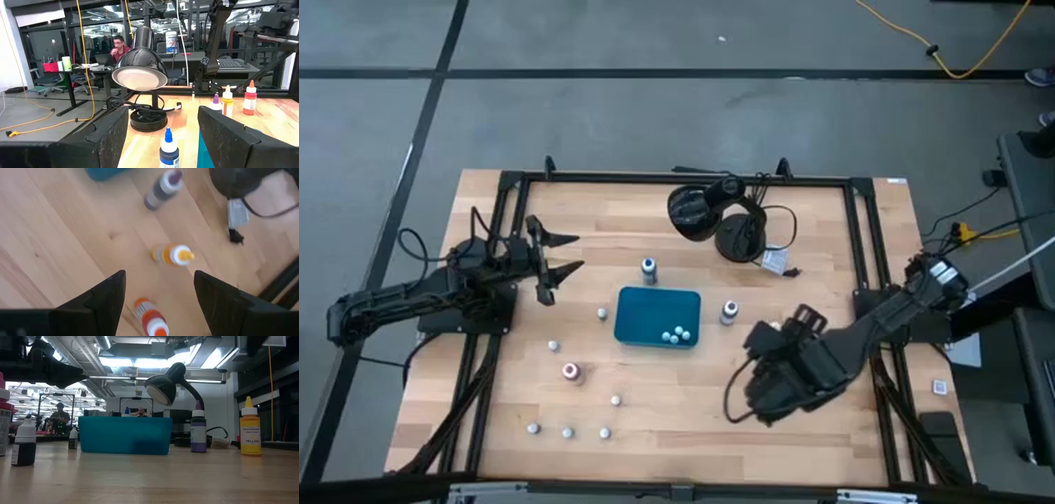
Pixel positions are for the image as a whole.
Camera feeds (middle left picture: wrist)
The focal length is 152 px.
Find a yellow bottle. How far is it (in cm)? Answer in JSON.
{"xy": [173, 255], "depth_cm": 21.3}
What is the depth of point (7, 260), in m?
0.23
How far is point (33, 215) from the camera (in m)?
0.24
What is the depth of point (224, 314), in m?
0.07
